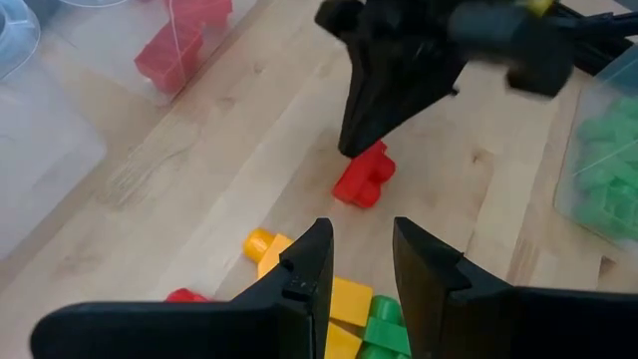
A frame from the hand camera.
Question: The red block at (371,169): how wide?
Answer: 39 millimetres

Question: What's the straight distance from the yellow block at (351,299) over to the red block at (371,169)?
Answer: 122 millimetres

